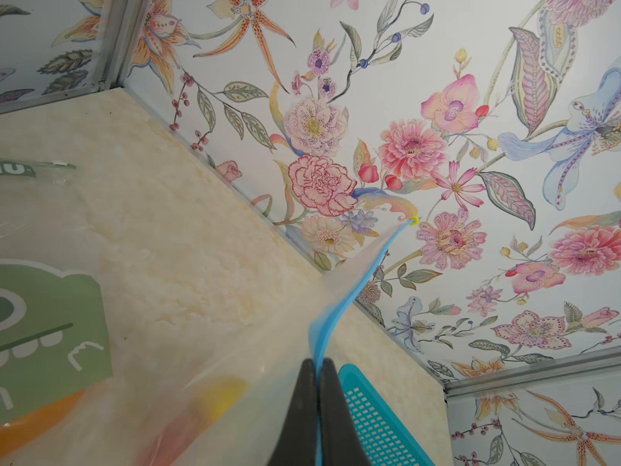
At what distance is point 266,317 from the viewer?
0.494 meters

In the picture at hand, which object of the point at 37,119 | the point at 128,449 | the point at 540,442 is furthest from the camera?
the point at 540,442

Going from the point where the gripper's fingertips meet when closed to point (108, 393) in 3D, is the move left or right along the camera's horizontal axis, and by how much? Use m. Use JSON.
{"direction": "left", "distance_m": 0.233}

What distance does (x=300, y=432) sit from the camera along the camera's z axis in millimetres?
65

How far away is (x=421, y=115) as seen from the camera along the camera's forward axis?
1.413ft

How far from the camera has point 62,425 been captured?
0.910ft

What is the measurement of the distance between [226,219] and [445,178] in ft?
1.426

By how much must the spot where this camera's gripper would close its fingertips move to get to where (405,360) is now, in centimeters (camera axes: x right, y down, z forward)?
(26.5, 28.6, 63.7)

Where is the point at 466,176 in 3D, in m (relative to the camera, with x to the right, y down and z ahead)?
(0.288, -0.097, 0.470)

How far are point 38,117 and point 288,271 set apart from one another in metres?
0.468

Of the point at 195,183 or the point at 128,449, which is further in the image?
the point at 195,183

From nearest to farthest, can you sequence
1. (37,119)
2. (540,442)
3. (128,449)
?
(128,449) → (37,119) → (540,442)

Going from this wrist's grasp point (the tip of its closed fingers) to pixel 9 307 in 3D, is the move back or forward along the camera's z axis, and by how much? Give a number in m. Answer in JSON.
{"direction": "forward", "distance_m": 0.139}

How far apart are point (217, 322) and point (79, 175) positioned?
0.288 m

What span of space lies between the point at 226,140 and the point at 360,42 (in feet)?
1.027

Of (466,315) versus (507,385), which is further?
(507,385)

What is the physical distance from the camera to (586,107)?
0.373m

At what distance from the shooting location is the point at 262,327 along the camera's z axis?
18.71 inches

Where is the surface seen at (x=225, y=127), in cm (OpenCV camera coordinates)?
(-17.4, -20.2, 53.7)

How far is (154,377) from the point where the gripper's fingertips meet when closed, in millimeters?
342

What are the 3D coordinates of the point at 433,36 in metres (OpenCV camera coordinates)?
(0.179, -0.267, 0.367)

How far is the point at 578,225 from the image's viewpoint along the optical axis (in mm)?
476

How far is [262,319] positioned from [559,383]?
79.6 centimetres

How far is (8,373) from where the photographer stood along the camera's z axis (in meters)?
0.212

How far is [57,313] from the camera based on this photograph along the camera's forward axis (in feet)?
0.835

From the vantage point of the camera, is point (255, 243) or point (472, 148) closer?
point (472, 148)

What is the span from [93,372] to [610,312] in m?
0.928
